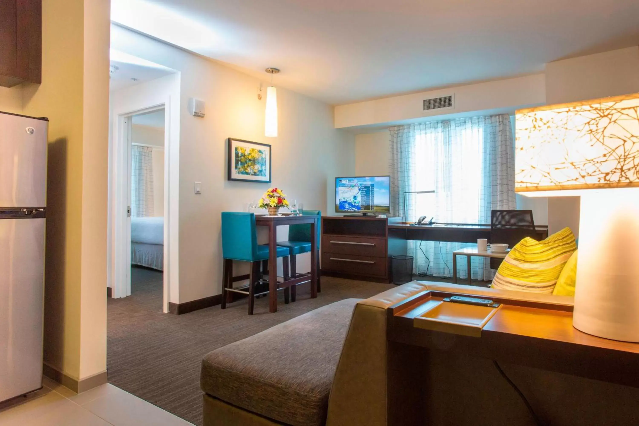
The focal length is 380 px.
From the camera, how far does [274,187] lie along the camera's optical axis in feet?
14.8

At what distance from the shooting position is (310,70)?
4078mm

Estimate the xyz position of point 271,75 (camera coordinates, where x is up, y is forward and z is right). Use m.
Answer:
(1.54, 4.23, -0.54)

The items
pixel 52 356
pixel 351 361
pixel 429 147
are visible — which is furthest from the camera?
pixel 429 147

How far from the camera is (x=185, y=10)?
2803 millimetres

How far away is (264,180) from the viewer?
4336 millimetres

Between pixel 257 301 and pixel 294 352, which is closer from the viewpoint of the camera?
pixel 294 352

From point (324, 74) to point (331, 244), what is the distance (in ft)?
7.35

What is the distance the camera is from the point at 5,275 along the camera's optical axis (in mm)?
1821

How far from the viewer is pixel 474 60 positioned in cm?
382

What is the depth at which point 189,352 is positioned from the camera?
2562 mm

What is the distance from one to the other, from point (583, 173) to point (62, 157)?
241 cm

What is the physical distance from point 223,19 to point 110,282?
2.96 metres

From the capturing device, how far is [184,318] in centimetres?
334

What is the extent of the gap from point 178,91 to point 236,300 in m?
2.16

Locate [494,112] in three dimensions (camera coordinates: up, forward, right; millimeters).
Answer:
(1233, 4656, 2156)

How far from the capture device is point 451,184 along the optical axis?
5.11 meters

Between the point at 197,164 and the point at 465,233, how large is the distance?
10.2 feet

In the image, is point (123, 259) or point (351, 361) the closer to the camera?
point (351, 361)

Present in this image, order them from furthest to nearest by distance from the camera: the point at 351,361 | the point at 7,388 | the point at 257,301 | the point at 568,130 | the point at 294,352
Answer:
the point at 257,301 → the point at 7,388 → the point at 294,352 → the point at 351,361 → the point at 568,130

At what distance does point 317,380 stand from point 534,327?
0.65m

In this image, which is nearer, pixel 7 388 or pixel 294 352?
pixel 294 352

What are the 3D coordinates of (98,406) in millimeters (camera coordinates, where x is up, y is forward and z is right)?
(-950, 1856, -1084)
